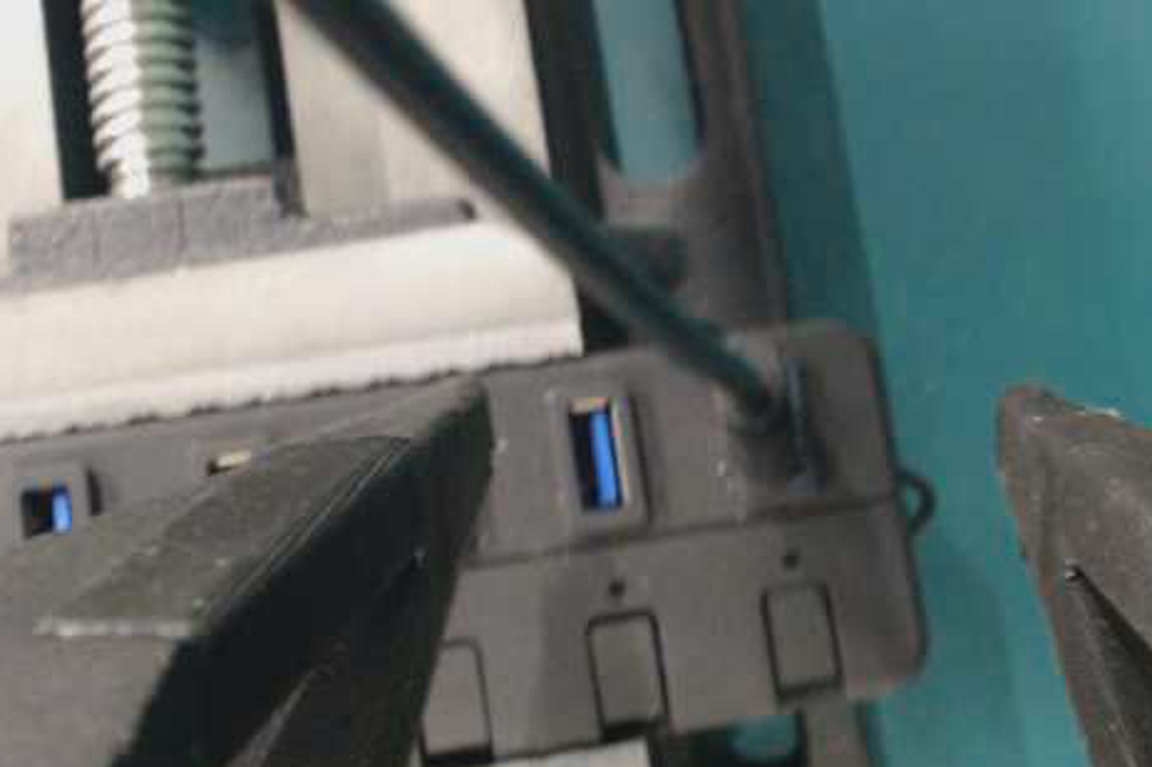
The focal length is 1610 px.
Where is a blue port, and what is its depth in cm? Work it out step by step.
Position in the image: (594, 443)
Opposite edges: (590, 400), (603, 511)
Apparent size = √((603 - 590)² + (511 - 400)²) = 112 px
Real size ≈ 1.3 cm
Distance from the camera = focal length · real size / apparent size = 1610 · 1.3 / 112 = 18.7 cm
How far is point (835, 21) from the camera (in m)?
0.257
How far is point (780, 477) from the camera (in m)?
0.183
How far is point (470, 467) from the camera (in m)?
0.154
